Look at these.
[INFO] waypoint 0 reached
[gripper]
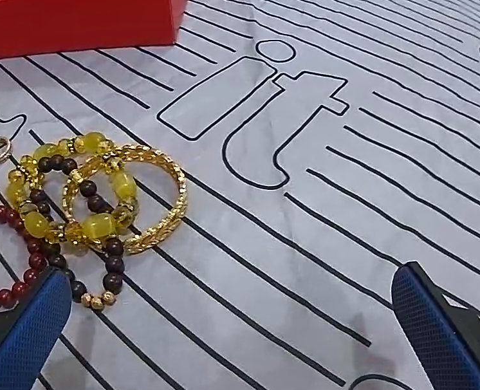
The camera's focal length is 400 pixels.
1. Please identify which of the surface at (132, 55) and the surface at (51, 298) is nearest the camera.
The surface at (51, 298), I think.
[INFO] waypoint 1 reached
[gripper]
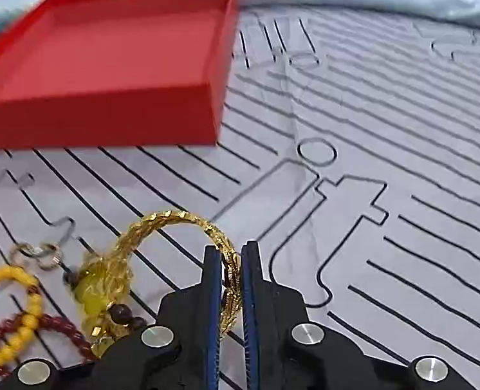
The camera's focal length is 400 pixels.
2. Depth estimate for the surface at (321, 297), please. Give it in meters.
Around 0.193 meters.
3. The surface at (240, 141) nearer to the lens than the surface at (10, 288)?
no
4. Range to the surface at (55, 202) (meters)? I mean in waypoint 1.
Maybe 0.247 meters.
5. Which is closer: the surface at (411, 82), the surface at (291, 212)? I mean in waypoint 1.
The surface at (291, 212) is nearer.
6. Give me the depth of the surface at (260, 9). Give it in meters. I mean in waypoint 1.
That's 0.420 meters.
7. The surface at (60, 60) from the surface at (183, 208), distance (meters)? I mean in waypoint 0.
They're about 0.157 meters apart.
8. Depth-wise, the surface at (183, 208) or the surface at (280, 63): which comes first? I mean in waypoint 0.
The surface at (183, 208) is nearer.
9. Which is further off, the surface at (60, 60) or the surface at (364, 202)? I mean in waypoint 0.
The farther one is the surface at (60, 60).
